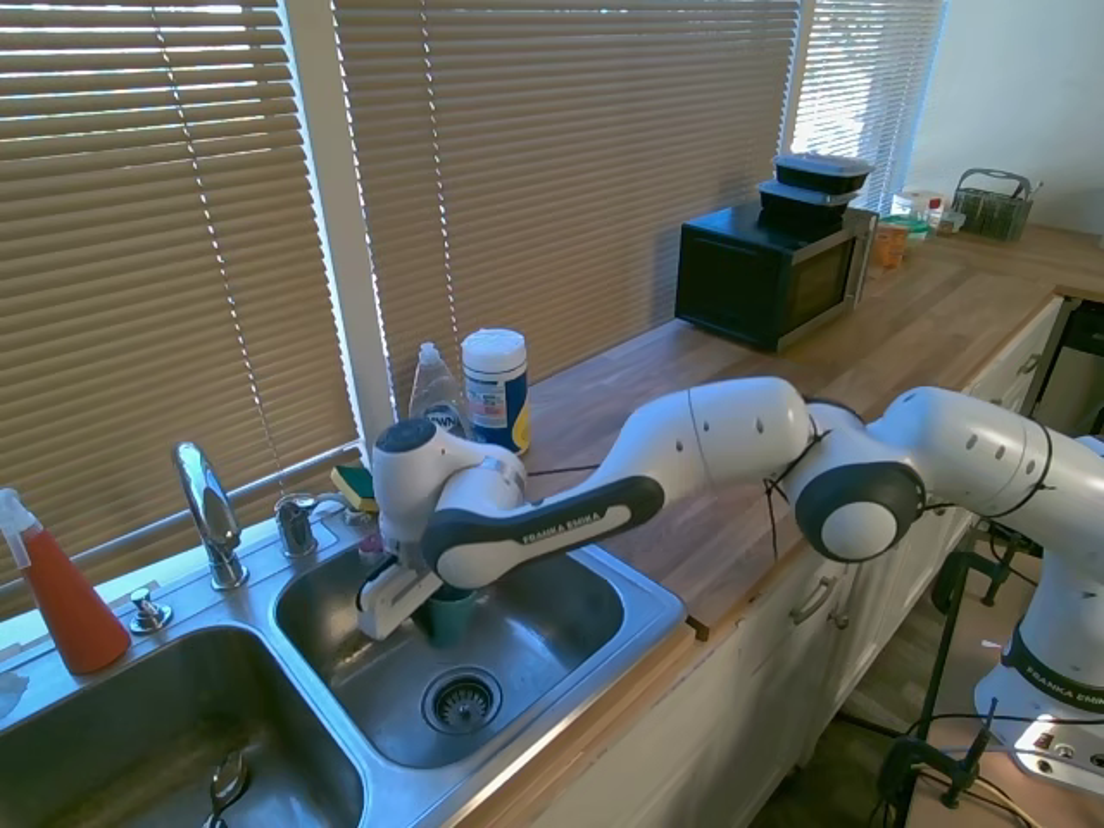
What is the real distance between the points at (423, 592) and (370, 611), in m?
0.088
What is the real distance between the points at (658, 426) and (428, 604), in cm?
42.9
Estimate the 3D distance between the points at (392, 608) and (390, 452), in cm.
21.5
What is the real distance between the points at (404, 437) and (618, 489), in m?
0.255
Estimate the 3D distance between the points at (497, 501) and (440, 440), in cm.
9.8
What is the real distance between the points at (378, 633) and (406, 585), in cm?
6.5
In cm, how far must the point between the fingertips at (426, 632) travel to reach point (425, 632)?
1.6
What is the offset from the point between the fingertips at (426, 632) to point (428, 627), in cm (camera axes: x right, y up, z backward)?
0.7, 1.5, 2.4
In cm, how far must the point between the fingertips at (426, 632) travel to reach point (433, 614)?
4.1
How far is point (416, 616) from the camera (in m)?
0.951
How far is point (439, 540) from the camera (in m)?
0.722
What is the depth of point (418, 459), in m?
0.770
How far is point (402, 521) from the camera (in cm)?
81.3
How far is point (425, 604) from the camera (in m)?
0.934
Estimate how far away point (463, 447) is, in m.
0.803
